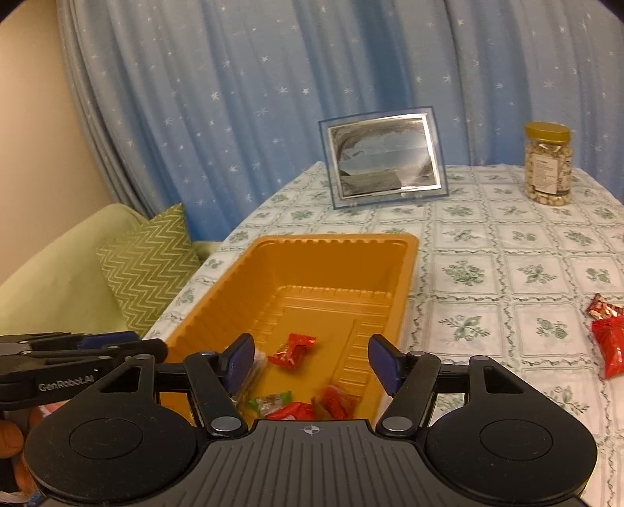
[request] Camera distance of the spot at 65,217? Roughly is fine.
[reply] It's about 98 centimeters away.
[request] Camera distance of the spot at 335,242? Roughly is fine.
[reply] It's about 34 centimeters away.
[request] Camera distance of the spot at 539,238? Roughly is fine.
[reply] It's about 33 centimeters away.
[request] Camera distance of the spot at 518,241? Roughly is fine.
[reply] It's about 33 centimeters away.
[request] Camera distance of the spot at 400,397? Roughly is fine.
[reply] It's about 7 centimeters away.
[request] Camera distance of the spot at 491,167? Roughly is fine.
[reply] It's about 58 centimeters away.
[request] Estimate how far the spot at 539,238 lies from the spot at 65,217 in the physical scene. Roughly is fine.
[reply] That's roughly 162 centimeters.
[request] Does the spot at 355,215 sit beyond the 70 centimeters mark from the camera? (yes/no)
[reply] no
